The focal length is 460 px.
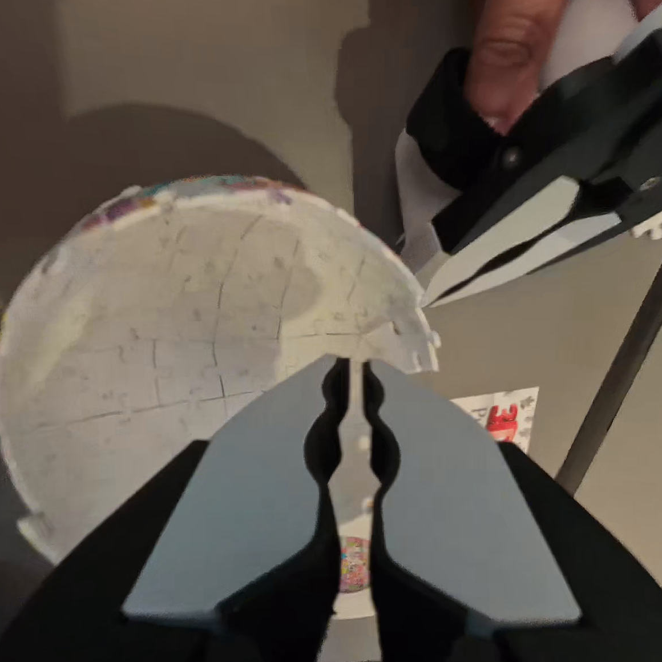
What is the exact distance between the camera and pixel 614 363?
0.271 metres

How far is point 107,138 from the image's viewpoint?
0.184 meters

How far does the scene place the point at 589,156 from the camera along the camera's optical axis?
125mm

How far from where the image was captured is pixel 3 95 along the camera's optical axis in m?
0.174

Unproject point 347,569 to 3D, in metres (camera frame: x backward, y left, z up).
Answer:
(-0.267, -0.012, -0.152)

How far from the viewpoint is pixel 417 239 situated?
171 mm

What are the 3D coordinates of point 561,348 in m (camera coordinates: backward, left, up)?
(-0.258, -0.136, -0.013)

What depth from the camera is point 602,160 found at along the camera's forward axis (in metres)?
0.128

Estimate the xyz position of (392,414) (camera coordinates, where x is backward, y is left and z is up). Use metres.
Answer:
(-0.100, -0.015, -0.020)

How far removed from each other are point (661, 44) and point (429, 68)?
11.0cm

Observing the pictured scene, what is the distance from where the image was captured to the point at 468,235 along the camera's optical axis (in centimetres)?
14.7

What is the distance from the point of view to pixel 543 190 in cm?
13.5

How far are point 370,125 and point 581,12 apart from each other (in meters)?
0.081

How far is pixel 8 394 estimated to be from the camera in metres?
0.112
